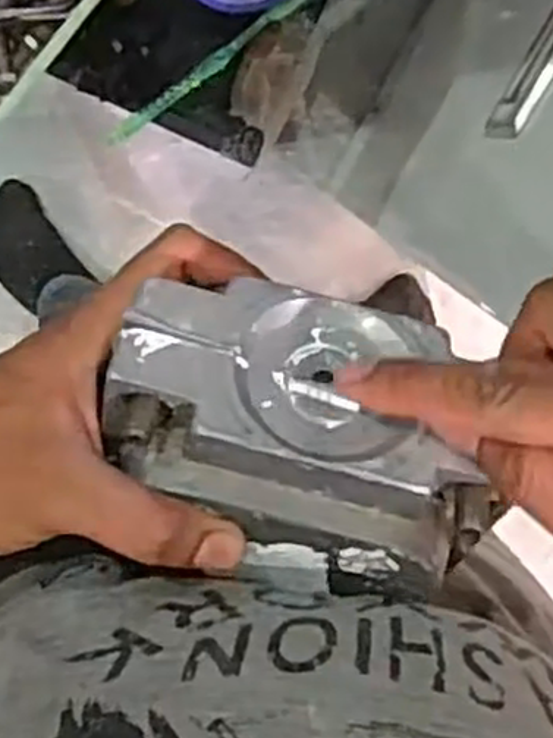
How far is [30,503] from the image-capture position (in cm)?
29.7

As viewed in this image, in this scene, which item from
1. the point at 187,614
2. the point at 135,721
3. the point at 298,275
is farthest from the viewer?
the point at 298,275

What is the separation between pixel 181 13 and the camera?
774 millimetres

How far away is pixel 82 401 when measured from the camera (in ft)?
1.039

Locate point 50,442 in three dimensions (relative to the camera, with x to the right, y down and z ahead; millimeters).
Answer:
(-69, 22, 306)

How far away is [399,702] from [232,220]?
3.267ft

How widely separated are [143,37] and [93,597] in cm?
54.8

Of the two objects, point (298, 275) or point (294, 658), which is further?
point (298, 275)

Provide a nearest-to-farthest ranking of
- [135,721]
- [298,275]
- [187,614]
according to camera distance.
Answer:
[135,721] → [187,614] → [298,275]

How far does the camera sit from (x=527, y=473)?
27.3 cm

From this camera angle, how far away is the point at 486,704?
0.886 feet

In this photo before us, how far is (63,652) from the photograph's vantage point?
28.9cm

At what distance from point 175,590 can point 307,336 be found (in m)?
0.088

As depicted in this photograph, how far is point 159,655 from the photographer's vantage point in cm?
27.7

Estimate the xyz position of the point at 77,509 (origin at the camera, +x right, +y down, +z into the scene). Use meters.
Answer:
(-0.058, 0.041, 0.294)

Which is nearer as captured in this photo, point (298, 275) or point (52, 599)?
point (52, 599)

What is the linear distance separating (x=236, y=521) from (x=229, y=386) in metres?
0.041

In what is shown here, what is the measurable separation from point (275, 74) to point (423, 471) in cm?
50.2

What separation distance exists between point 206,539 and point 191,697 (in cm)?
5.3

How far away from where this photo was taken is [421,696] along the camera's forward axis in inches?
10.38

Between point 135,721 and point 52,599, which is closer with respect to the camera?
point 135,721

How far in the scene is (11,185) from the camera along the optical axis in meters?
1.164

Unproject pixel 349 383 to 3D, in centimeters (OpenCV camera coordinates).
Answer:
(2.0, 0.4, 29.5)
